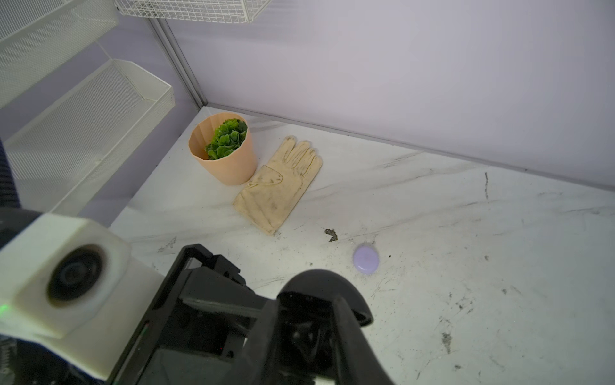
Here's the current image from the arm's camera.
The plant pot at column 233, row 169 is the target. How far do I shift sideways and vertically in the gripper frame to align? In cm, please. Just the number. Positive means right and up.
[-15.2, -10.0]
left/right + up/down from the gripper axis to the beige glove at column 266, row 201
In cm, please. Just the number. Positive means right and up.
[-8.6, -17.7]
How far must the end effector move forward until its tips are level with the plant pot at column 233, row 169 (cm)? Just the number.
39.1
